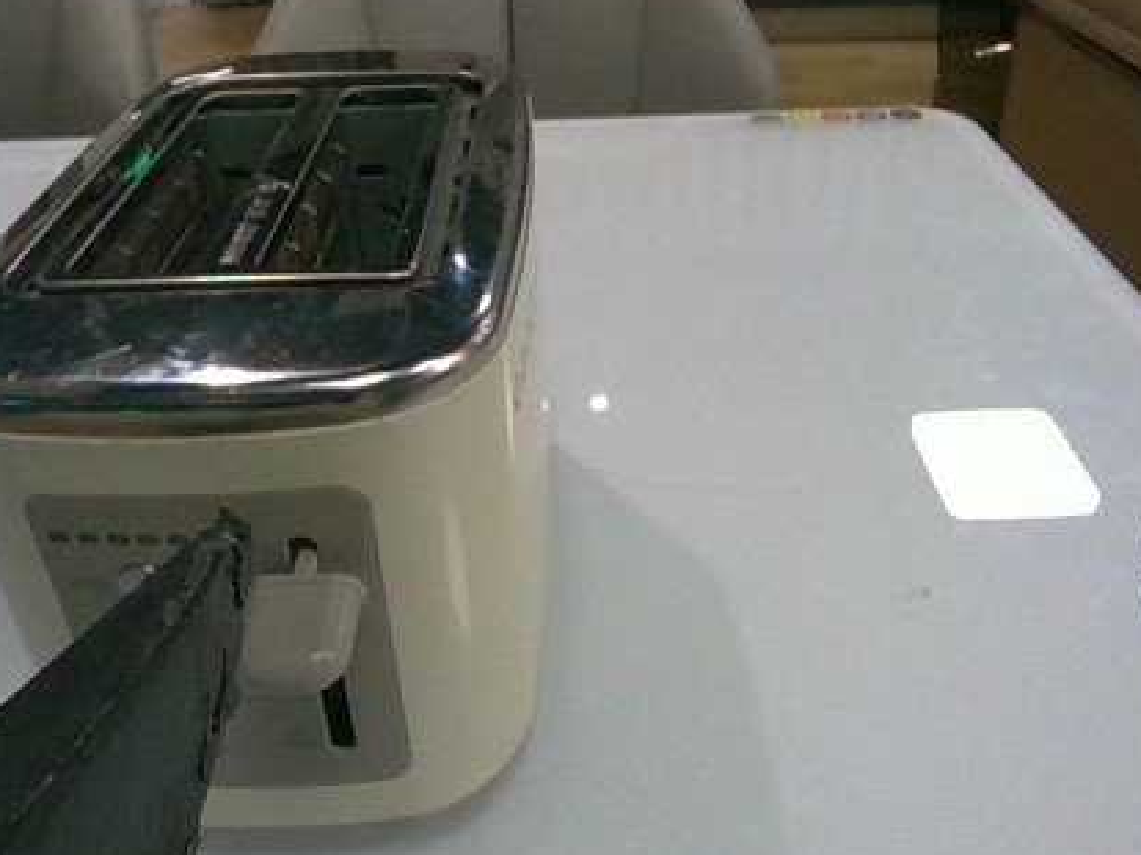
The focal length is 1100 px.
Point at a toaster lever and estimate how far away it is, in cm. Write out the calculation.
Pixel: (299, 619)
Edge pixels: (283, 693), (316, 554)
Span in pixels = sqrt((316 - 283)^2 + (693 - 554)^2) = 143 px
True span ≈ 3.3 cm
Distance = focal length * true span / span in pixels = 1100 * 3.3 / 143 = 25.4 cm
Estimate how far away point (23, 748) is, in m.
0.07
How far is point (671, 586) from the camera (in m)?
0.45
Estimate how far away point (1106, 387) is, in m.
0.56
